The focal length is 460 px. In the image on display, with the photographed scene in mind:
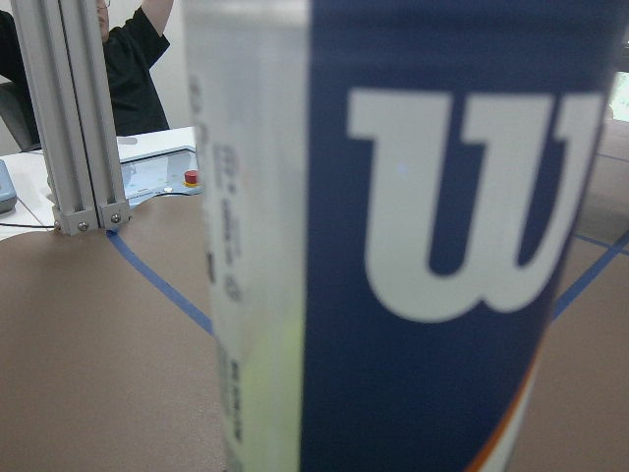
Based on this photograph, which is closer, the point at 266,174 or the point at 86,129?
the point at 266,174

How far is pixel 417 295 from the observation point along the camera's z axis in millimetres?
115

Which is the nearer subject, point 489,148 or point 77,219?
point 489,148

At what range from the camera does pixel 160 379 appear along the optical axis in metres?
0.296

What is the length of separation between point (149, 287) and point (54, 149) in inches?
6.25

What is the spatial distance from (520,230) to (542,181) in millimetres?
13

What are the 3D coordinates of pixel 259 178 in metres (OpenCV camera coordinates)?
(-0.016, -0.018, 0.134)

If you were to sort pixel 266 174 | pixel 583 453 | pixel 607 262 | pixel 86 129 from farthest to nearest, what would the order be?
pixel 607 262, pixel 86 129, pixel 583 453, pixel 266 174

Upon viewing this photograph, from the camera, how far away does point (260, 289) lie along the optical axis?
0.123 metres

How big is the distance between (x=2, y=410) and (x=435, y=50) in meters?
0.306

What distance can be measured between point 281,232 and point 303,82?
40 mm

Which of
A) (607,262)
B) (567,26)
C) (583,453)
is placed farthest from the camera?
(607,262)

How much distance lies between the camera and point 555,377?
1.026 feet

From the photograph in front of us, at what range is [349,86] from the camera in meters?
0.101

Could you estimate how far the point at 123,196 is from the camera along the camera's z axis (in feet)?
1.563

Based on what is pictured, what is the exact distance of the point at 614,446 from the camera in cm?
26.3

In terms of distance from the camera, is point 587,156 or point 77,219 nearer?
point 587,156

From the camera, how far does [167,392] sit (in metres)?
0.287

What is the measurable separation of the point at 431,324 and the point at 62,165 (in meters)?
0.416

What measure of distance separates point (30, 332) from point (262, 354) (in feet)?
0.918

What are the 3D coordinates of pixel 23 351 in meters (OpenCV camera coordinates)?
(-0.201, 0.078, 0.313)

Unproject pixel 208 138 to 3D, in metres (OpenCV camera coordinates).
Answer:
(-0.036, -0.034, 0.155)

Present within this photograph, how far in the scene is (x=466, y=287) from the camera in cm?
11.7
